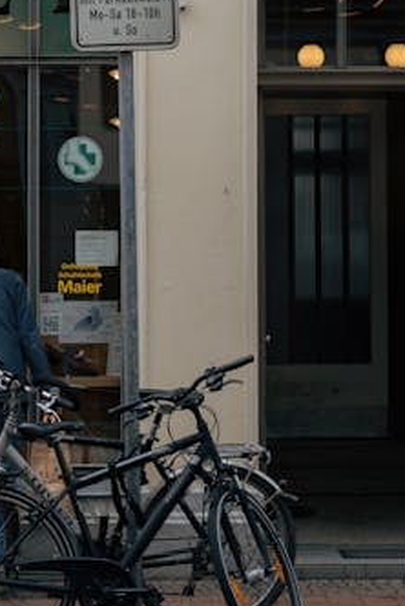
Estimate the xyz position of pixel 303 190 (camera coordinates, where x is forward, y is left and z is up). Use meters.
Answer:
(12.27, -0.79, 0.87)

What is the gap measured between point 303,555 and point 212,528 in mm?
2407

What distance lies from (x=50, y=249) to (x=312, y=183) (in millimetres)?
3951

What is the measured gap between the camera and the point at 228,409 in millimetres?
8598

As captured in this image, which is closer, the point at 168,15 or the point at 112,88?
the point at 168,15

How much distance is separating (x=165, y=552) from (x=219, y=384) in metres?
0.76

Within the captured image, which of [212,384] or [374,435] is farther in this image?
[374,435]

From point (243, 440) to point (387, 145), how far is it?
13.9ft

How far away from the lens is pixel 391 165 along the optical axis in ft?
39.7

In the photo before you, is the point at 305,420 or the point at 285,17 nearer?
the point at 285,17

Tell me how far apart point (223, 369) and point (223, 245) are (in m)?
1.79

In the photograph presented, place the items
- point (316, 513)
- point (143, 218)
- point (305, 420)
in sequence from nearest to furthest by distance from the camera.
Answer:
1. point (143, 218)
2. point (316, 513)
3. point (305, 420)

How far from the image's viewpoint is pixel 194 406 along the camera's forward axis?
6.79 meters

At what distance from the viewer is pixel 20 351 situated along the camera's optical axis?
7.93 metres

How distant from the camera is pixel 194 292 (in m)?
8.59

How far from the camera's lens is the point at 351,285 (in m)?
12.3

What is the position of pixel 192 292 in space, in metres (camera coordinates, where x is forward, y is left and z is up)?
(8.59, 0.06, 0.06)

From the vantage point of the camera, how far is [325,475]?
448 inches

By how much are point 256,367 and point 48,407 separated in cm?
199

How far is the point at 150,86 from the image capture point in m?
8.55

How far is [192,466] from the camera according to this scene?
6.79m

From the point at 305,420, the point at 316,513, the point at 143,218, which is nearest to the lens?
the point at 143,218

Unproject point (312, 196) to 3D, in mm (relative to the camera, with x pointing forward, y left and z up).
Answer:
(12279, -857, 830)
